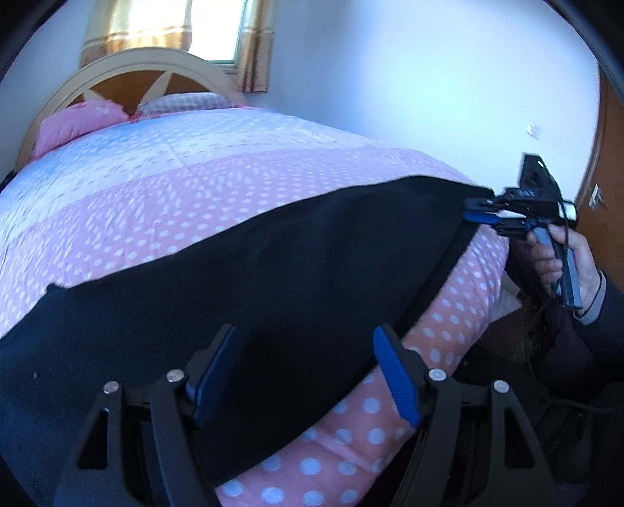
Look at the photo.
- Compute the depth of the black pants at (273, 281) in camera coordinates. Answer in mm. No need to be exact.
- About 166 mm
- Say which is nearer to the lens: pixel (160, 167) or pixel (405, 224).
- Pixel (405, 224)
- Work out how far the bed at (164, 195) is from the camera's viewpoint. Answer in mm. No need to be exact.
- About 265 mm
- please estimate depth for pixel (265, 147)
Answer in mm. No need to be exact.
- About 461 mm
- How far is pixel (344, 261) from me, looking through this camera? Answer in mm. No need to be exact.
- About 190 mm
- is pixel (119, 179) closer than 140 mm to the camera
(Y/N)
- N
